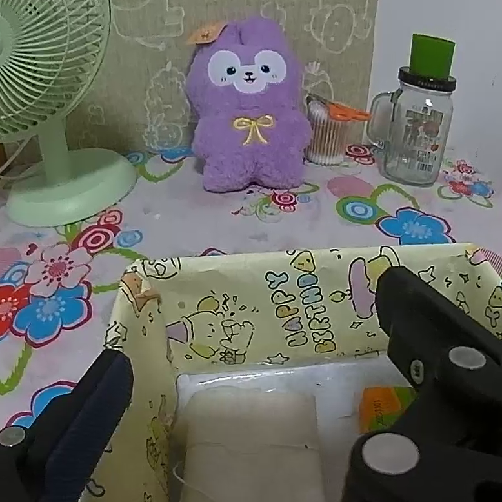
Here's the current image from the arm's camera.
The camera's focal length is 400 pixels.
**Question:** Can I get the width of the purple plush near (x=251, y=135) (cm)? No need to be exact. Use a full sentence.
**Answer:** In reality, the purple plush near (x=251, y=135) is 12 centimetres wide.

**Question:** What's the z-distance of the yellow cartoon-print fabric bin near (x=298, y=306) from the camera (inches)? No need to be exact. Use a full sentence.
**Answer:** The camera is separated from the yellow cartoon-print fabric bin near (x=298, y=306) by 8 inches.

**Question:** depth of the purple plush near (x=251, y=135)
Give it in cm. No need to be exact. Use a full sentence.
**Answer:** The purple plush near (x=251, y=135) is at a depth of 42 centimetres.

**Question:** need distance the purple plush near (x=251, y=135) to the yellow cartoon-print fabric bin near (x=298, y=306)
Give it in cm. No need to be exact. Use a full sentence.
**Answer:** Going straight from the purple plush near (x=251, y=135) to the yellow cartoon-print fabric bin near (x=298, y=306) covers 26 centimetres.

